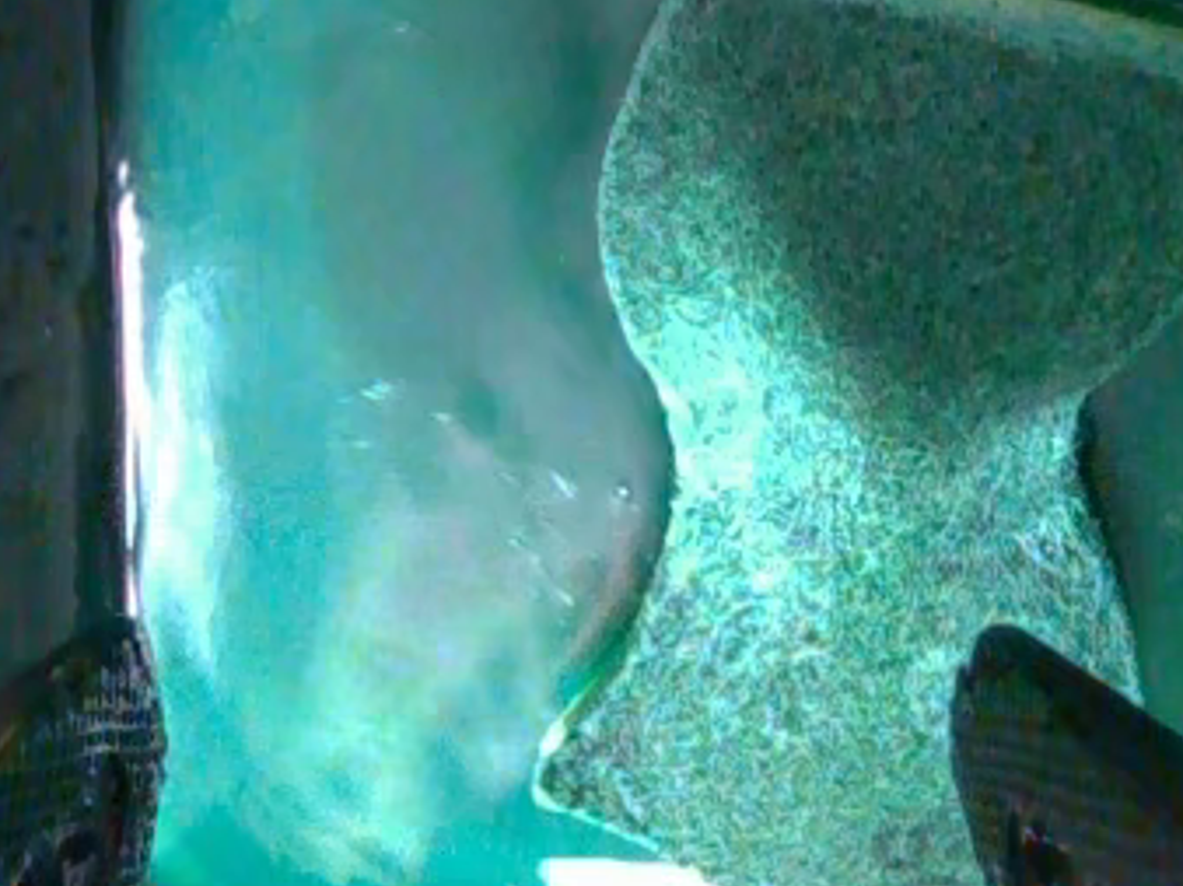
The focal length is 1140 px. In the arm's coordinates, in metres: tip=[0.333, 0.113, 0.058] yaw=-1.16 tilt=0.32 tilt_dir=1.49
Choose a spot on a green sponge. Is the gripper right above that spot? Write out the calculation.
Green sponge: pixel (901, 351)
Spot straight below the gripper: (683, 397)
Error right in the image ≈ 0.026 m
Error up in the image ≈ 0.020 m
Image right, in the arm's axes = (cos(yaw), sin(yaw)) = (cos(-1.16), sin(-1.16)) = (0.399, -0.917)
Image up, in the arm's axes = (-sin(yaw), cos(yaw)) = (0.917, 0.399)
Move = error right × image right + error up × image up = 0.026 × (0.399, -0.917) + 0.020 × (0.917, 0.399) = (0.029, -0.016) m
Goal = tip + move = (0.333, 0.113) + (0.029, -0.016) = (0.362, 0.097) m
Distance to move = √(0.029² + (-0.016)²) = 0.033 m
Lined up (within 0.02 m)? 0.033 ≥ 0.02, so no
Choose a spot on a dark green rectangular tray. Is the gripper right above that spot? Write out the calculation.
Dark green rectangular tray: pixel (306, 176)
Spot straight below the gripper: (683, 397)
Error right in the image ≈ -0.054 m
Error up in the image ≈ 0.027 m
Image right, in the arm's axes = (cos(yaw), sin(yaw)) = (cos(-1.16), sin(-1.16)) = (0.399, -0.917)
Image up, in the arm's axes = (-sin(yaw), cos(yaw)) = (0.917, 0.399)
Move = error right × image right + error up × image up = -0.054 × (0.399, -0.917) + 0.027 × (0.917, 0.399) = (0.003, 0.060) m
Goal = tip + move = (0.333, 0.113) + (0.003, 0.060) = (0.336, 0.173) m
Distance to move = √(0.003² + 0.060²) = 0.060 m
Lined up (within 0.02 m)? 0.060 ≥ 0.02, so no
